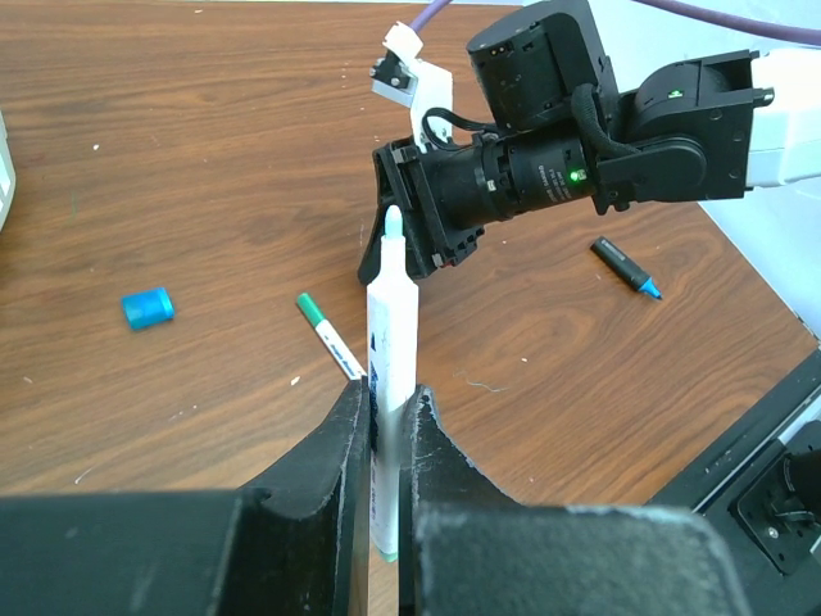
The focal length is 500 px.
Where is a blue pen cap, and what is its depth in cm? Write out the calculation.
Pixel: (146, 308)
Opposite edges: (143, 291), (152, 323)
Size in the image = √((152 − 143)² + (323 − 291)²) = 33 px
Real size ≈ 2.5 cm
Distance = focal length × real size ÷ size in the image = 500 × 2.5 ÷ 33 = 37.9 cm
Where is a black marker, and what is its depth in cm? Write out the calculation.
Pixel: (639, 281)
Opposite edges: (594, 241), (660, 298)
Size in the image = √((660 − 594)² + (298 − 241)²) = 87 px
Real size ≈ 10.0 cm
Distance = focal length × real size ÷ size in the image = 500 × 10.0 ÷ 87 = 57.5 cm
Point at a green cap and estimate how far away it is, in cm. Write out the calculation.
Pixel: (305, 304)
Opposite edges: (299, 295), (320, 323)
Size in the image = √((320 − 299)² + (323 − 295)²) = 35 px
Real size ≈ 3.0 cm
Distance = focal length × real size ÷ size in the image = 500 × 3.0 ÷ 35 = 42.9 cm
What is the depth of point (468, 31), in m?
0.746
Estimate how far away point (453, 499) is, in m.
0.071
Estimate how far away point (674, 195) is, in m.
0.283
